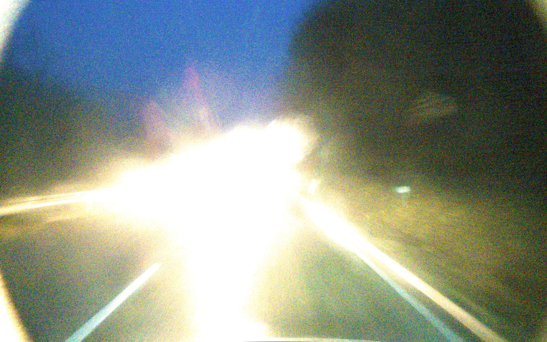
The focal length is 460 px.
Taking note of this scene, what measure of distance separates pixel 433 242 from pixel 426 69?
1136cm

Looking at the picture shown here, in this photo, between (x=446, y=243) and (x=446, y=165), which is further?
(x=446, y=165)

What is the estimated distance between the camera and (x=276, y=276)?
6.60m

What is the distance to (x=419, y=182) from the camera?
45.9 ft

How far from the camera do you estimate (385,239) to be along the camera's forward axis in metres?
9.22

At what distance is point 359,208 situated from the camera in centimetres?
1604

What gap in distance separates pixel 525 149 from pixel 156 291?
339 inches

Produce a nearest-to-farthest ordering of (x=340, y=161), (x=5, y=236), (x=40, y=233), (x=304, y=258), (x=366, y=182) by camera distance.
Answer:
(x=304, y=258), (x=5, y=236), (x=40, y=233), (x=366, y=182), (x=340, y=161)

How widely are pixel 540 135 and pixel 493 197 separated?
171cm

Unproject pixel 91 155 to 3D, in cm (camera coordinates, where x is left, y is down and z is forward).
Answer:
(1322, -83, 3255)

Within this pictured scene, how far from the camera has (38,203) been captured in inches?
467

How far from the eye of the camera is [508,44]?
12.0 meters

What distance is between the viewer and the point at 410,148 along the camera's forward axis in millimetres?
18414

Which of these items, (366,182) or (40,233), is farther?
(366,182)

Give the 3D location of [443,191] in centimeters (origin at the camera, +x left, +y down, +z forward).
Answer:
(-430, 56, 1195)

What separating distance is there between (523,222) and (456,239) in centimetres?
129

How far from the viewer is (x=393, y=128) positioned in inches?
848

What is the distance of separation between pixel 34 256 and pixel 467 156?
10994 mm

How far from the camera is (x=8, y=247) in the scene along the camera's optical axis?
8716 mm

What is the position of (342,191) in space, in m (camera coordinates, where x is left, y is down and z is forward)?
(-3.19, 1.09, 22.96)

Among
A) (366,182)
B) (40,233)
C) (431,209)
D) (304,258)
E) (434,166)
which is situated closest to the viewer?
(304,258)

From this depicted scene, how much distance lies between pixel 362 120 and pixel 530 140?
2140cm
